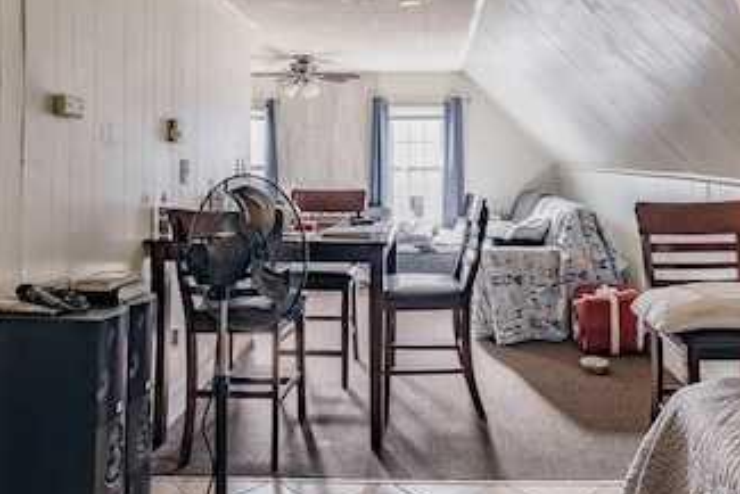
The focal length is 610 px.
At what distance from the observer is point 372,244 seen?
242 centimetres

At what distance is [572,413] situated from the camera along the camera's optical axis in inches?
112

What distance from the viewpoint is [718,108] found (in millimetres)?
2259

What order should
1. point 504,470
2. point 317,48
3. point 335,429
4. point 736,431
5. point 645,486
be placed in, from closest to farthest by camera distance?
point 736,431
point 645,486
point 504,470
point 335,429
point 317,48

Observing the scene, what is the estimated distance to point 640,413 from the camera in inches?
110

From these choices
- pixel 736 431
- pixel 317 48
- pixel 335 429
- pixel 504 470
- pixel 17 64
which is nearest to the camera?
pixel 736 431

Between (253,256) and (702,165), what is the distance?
2.35m

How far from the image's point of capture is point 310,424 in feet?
9.56

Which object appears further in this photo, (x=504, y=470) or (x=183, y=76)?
(x=183, y=76)

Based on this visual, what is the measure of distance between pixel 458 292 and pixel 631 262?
209cm

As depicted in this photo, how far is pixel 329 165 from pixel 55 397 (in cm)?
532

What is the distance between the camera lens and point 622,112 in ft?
11.1

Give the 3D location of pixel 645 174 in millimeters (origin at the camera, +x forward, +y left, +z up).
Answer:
(3905, -1907, 500)

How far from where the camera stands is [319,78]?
22.2ft

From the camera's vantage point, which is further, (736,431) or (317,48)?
(317,48)

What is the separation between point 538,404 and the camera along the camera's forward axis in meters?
2.97

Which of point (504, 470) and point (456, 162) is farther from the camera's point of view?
point (456, 162)

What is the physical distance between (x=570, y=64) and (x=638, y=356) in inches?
72.8

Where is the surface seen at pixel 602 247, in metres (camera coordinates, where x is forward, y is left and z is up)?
(4.16, -1.69, 0.00)

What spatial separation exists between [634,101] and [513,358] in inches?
67.0

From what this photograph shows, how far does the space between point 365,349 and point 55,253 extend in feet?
7.11

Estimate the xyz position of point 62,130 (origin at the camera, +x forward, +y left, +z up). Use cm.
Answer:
(224, 101, 40)

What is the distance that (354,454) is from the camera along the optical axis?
8.50 feet
